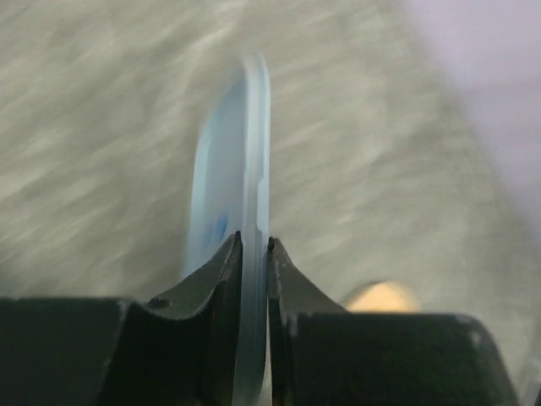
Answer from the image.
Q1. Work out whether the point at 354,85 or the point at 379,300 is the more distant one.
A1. point at 354,85

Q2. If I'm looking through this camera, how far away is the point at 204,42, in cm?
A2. 26.8

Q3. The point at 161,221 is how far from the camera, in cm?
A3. 22.0

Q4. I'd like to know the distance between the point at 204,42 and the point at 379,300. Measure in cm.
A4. 26.1

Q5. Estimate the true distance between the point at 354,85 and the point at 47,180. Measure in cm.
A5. 29.2

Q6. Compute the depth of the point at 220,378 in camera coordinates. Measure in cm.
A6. 8.2

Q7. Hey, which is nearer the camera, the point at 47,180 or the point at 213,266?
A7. point at 213,266

